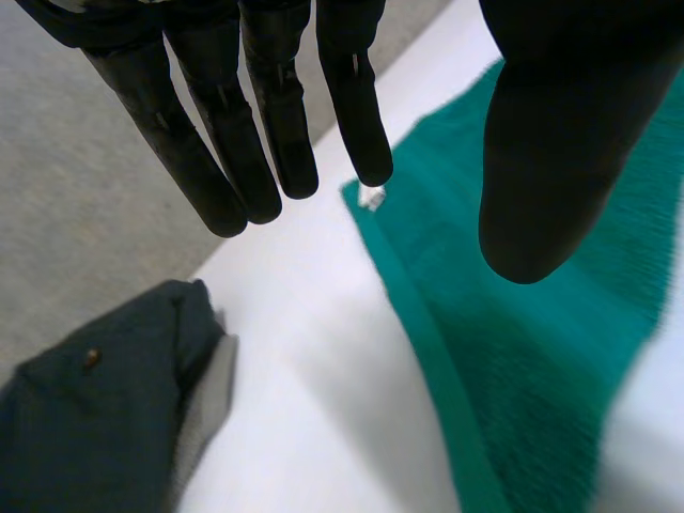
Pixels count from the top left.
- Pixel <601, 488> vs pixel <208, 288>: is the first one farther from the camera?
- Nope
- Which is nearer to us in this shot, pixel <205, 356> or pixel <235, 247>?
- Pixel <205, 356>
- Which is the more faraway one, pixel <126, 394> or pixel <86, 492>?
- Pixel <126, 394>
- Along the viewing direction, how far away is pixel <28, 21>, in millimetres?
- Roughly 496 mm
